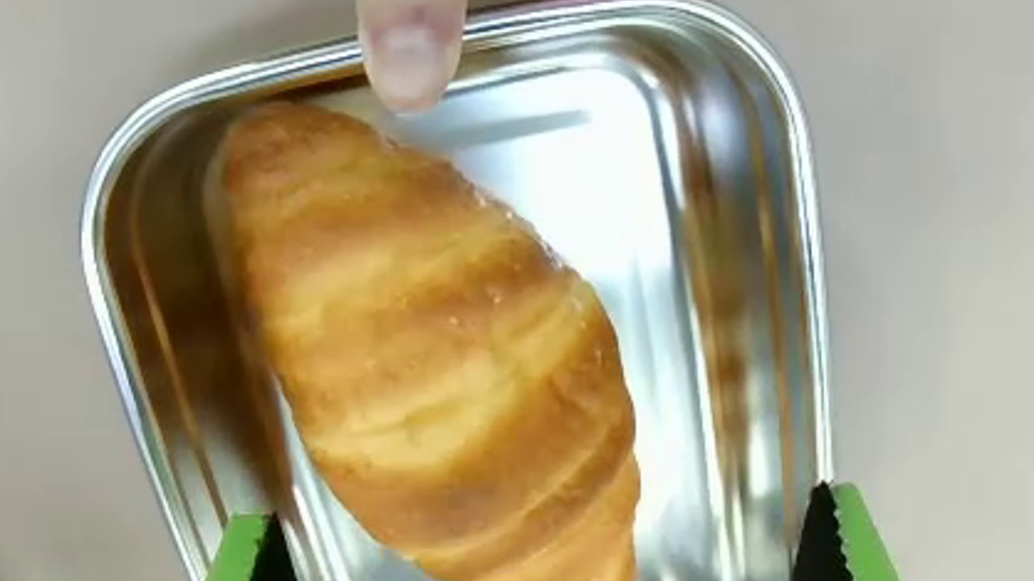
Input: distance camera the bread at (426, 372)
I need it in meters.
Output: 0.165m
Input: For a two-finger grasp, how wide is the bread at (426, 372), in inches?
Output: 2.5in
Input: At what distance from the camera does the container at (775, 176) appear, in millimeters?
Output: 156mm
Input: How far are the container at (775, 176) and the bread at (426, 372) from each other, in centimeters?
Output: 7.3cm
